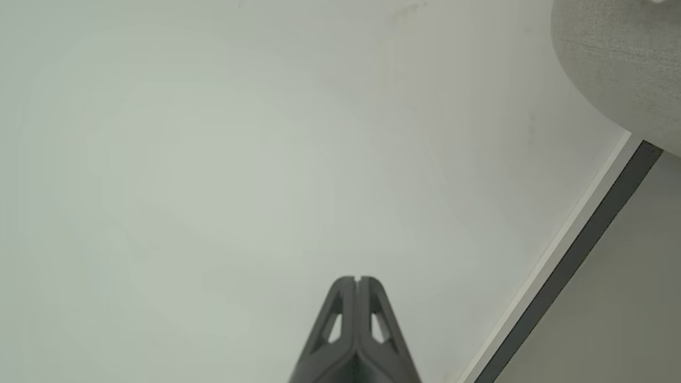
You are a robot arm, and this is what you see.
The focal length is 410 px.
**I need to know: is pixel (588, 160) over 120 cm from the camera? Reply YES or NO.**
NO.

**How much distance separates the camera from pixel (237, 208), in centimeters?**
60.7 cm.

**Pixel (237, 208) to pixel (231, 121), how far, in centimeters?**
12.4 cm.

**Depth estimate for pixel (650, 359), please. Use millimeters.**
482 mm.

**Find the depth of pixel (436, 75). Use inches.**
21.5 in.

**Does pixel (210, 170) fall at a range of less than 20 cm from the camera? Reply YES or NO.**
NO.

